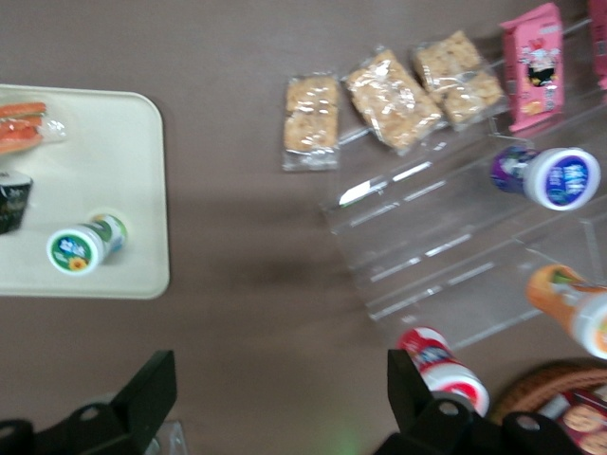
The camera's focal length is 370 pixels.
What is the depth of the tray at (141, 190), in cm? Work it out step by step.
Actual size ≈ 27.1 cm
Opposite edges: (84, 90), (84, 297)
Size in the image = 297 - 90 = 207 px
Distance = focal length × actual size / size in the image = 370 × 27.1 / 207 = 48.4 cm
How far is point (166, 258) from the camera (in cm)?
48.9
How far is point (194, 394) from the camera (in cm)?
55.1
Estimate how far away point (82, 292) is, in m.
0.50
